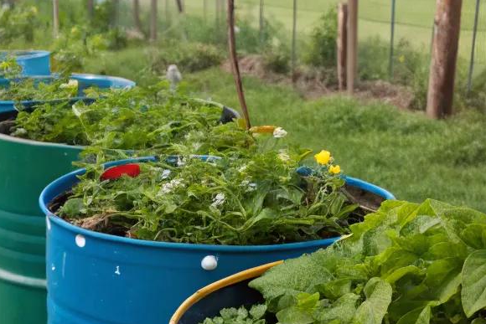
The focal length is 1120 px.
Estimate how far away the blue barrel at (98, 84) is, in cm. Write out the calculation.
Edges: (70, 83), (131, 81)
Physical size ≈ 28.3 cm
Size in the image = √((131 − 70)² + (83 − 81)²) = 61 px
Depth = focal length × physical size / size in the image = 1120 × 28.3 / 61 = 519.6 cm
